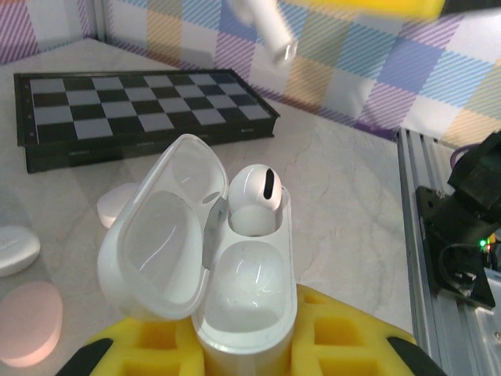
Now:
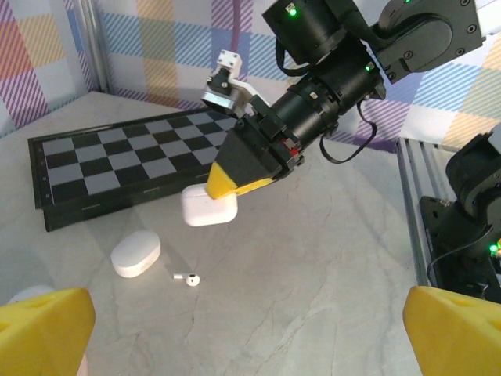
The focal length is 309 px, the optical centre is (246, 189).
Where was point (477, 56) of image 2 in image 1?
[491, 51]
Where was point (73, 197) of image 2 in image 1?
[61, 139]
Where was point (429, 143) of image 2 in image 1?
[429, 137]
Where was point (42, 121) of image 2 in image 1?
[31, 61]
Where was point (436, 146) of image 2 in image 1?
[435, 140]
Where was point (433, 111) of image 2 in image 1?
[438, 104]
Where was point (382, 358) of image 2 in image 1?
hidden
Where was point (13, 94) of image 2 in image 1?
out of view
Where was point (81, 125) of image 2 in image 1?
[73, 71]
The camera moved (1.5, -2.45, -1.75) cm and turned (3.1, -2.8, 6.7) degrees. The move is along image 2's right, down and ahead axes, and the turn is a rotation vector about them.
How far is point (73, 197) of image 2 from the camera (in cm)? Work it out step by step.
Same point in image 1: (61, 139)
Lens distortion: small
Corrected for the turn = (61, 139) rotated by (-3.1, 2.8, -6.7) degrees = (78, 177)
Shift in y = 177 - 197 = -20 px
Pixels from centre = 177 - 189 = -12 px
Depth = (focal length * move down - pixels from centre * move ahead) / shift = (309 * (-2.45) - (-12) * (-1.75)) / (-20) = (-757.05 - 21) / (-20) = -778.05 / (-20) = 38.9 cm
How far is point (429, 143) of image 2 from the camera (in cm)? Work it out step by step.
Same point in image 1: (429, 137)
Lens distortion: small
Corrected for the turn = (429, 137) rotated by (-3.1, 2.8, -6.7) degrees = (441, 130)
Shift in y = 130 - 143 = -13 px
Pixels from centre = 130 - 189 = -59 px
Depth = (focal length * move down - pixels from centre * move ahead) / shift = (309 * (-2.45) - (-59) * (-1.75)) / (-13) = (-757.05 - 103.25) / (-13) = -860.3 / (-13) = 66.2 cm
